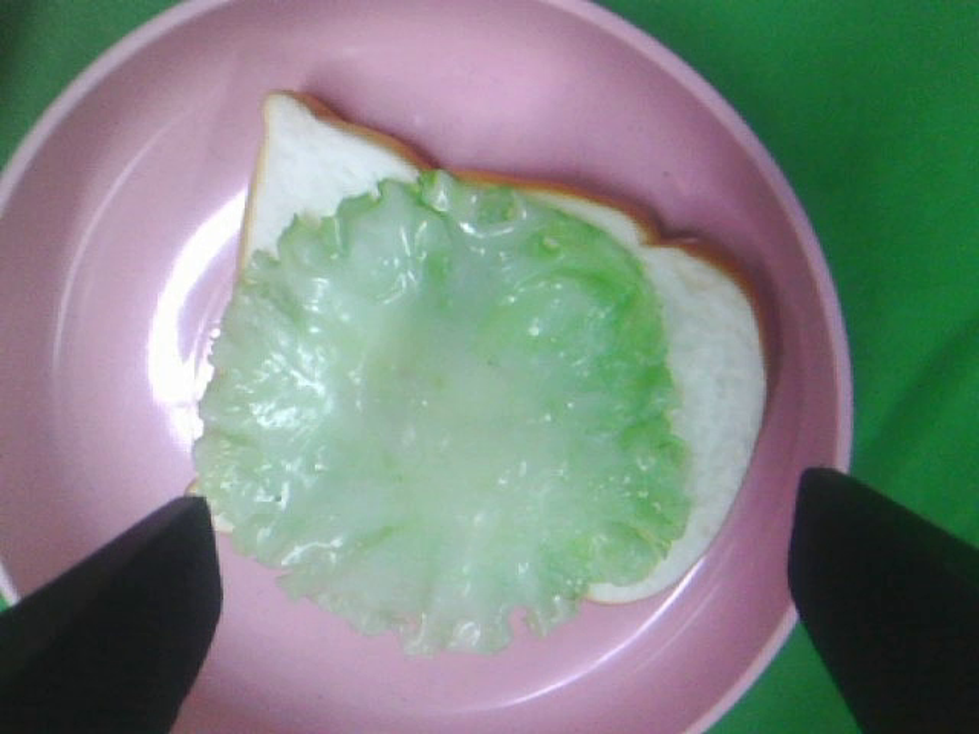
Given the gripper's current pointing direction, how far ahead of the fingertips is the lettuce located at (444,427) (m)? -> 0.059 meters or so.
